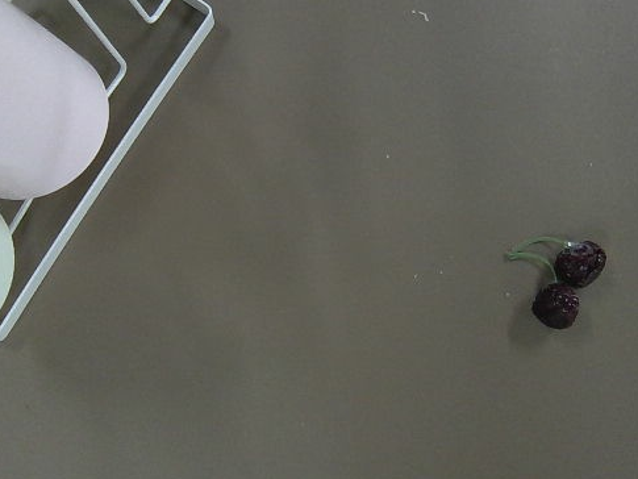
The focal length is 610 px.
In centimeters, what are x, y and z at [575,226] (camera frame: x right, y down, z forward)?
(15.5, -0.8, 37.2)

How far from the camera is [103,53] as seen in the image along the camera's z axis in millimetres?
360

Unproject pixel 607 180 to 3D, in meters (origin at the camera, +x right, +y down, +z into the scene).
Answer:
(0.176, -0.036, 0.376)

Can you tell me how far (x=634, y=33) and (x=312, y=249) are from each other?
245 mm

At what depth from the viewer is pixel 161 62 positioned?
36.2cm

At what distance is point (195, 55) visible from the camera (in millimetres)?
366

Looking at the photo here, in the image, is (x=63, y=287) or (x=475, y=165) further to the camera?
(x=475, y=165)

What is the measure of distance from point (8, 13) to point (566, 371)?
335 millimetres

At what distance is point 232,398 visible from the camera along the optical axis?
348 millimetres

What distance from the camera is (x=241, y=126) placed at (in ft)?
1.192

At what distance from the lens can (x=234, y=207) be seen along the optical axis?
35.8 centimetres

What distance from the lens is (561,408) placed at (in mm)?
361

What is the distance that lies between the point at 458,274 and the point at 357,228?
66 millimetres

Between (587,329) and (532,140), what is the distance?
0.387ft

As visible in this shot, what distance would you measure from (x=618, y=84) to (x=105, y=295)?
0.335 meters

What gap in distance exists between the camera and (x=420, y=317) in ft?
1.181

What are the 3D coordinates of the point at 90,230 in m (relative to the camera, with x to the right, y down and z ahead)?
(-0.132, -0.005, 0.351)

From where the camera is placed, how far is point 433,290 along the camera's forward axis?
1.188ft

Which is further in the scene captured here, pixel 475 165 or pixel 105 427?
pixel 475 165

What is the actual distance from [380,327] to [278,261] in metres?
0.071
